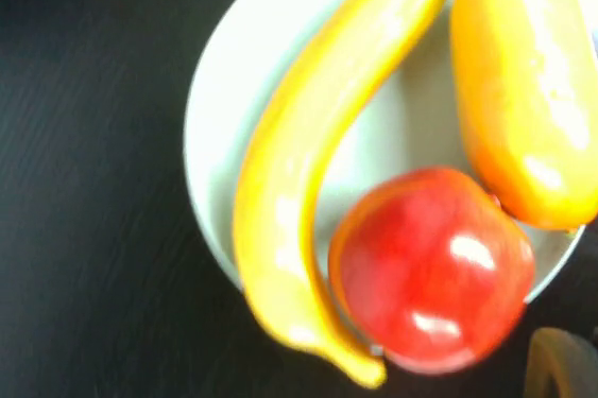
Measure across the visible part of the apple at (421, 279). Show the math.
Physical size ≈ 7.1 cm
Edge pixels: (366, 335), (496, 205)
Apparent size = √((496 - 366)² + (335 - 205)²) = 184 px
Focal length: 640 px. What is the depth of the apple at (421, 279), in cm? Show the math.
Distance = focal length × physical size / apparent size = 640 × 7.1 / 184 = 24.7 cm
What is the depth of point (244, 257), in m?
0.28
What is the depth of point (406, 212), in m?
0.24
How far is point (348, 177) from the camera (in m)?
0.30
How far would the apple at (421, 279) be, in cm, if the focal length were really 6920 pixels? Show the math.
Distance = focal length × physical size / apparent size = 6920 × 7.1 / 184 = 267.0 cm
